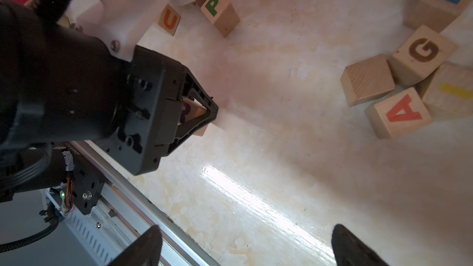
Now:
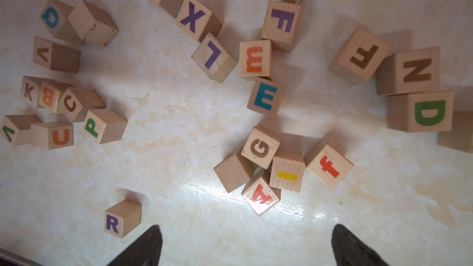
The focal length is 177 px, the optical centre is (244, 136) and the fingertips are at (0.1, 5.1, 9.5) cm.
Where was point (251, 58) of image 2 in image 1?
out of view
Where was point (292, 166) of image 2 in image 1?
[468, 79]
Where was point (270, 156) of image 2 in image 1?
[437, 62]
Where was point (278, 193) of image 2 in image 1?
[434, 112]
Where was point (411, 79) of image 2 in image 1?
out of view
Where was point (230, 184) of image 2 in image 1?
[364, 89]
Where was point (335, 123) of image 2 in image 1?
out of view
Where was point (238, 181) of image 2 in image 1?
[376, 86]
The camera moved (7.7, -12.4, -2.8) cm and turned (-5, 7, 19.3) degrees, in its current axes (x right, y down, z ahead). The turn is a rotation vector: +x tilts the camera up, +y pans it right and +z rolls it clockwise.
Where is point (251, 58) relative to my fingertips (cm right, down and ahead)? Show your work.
In image 1: out of view, so can't triangulate
Depth ≈ 16.2 cm
Right of the camera ≈ 0.7 cm
Down from the camera ≈ -6.6 cm
Offset = (right, down, depth) - fingertips = (0.7, -6.6, 16.2) - (0.1, 5.1, 9.5) = (0.6, -11.7, 6.7) cm
If I closed now, would that point be between the fingertips? no
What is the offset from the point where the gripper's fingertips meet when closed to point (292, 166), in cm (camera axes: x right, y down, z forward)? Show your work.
In image 1: (468, 79)
Lens distortion: small
Corrected for the turn = (468, 79) rotated by (5, -7, -19.3) degrees = (398, 7)
Parallax in y = 7 - 166 = -159 px
Pixels from centre = 7 - 136 = -129 px
Depth = (focal length · move down - pixels from centre · move ahead) / parallax = (177 · (-12.4) - (-129) · (-2.8)) / (-159) = (-2194.8 - 361.2) / (-159) = -2556 / (-159) = 16.1 cm
Right of the camera = (x - centre x) · depth / focal length = (292 - 244) · 16.1 / 177 = 4.4 cm
Down from the camera = (y - centre y) · depth / focal length = (166 - 136) · 16.1 / 177 = 2.7 cm
Offset = (right, down, depth) - fingertips = (4.4, 2.7, 16.1) - (0.1, 5.1, 9.5) = (4.3, -2.4, 6.6) cm
If I closed now, would that point be between the fingertips? no
